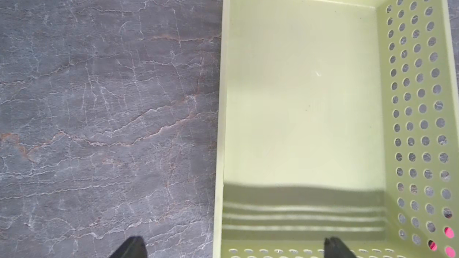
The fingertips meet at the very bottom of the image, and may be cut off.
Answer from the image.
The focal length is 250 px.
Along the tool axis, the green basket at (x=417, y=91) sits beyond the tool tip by 7 inches.
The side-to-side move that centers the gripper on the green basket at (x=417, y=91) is 8 inches to the right.
